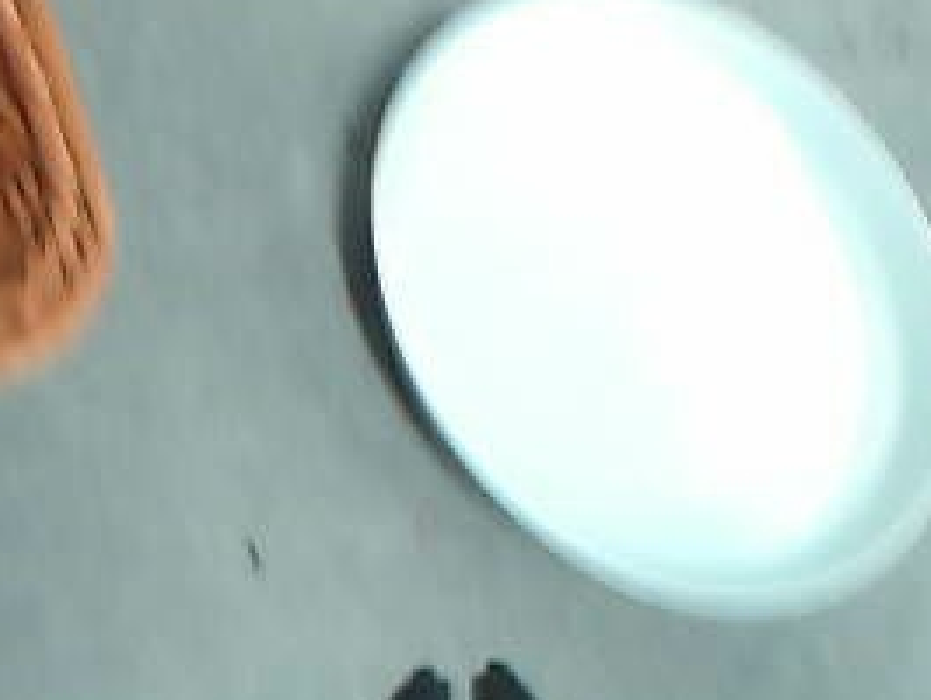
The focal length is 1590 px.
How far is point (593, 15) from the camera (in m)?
0.46
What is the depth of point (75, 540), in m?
0.35
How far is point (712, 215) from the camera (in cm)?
46.7
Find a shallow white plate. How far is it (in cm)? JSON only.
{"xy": [666, 292], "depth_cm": 44.8}
